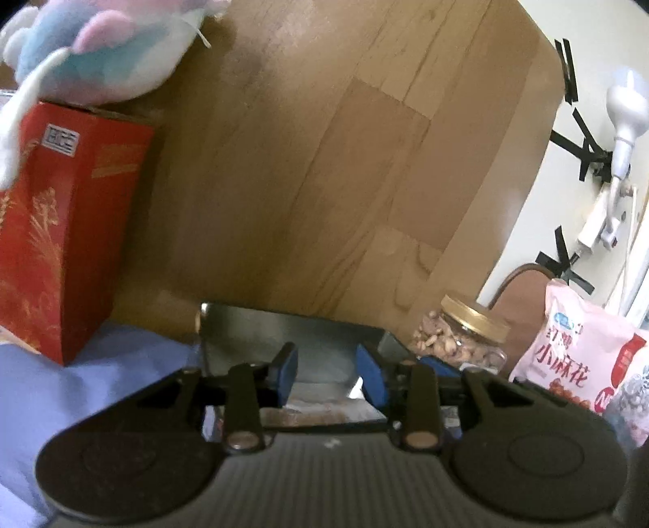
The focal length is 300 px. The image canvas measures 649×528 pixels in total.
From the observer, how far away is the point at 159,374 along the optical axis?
0.712 ft

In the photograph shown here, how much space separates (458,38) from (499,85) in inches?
2.78

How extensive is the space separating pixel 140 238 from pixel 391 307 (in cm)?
29.0

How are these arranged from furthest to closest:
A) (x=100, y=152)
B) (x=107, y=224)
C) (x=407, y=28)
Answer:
1. (x=407, y=28)
2. (x=107, y=224)
3. (x=100, y=152)

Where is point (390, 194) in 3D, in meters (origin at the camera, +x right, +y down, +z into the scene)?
(0.059, -0.084, 0.290)

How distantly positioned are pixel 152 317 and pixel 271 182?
0.189 meters

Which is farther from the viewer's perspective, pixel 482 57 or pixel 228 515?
pixel 482 57

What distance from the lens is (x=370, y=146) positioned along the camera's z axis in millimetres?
266

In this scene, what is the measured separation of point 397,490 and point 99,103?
0.249 metres

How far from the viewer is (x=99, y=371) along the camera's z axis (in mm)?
183

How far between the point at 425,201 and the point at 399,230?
0.136 feet

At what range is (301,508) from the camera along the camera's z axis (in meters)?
0.040

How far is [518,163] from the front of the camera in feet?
0.966

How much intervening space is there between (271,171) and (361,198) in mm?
90

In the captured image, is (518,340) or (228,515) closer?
(228,515)

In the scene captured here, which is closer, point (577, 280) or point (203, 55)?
point (203, 55)

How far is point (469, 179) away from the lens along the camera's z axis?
0.960 ft

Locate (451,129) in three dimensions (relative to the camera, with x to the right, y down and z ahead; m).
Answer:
(0.122, -0.152, 0.265)

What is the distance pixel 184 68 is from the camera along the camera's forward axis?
20.6 centimetres

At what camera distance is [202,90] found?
0.220 metres

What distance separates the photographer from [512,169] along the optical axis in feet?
0.974

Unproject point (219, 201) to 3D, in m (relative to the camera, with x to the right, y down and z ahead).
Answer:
(-0.107, -0.073, 0.268)

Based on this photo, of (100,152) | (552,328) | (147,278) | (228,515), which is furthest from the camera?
(552,328)
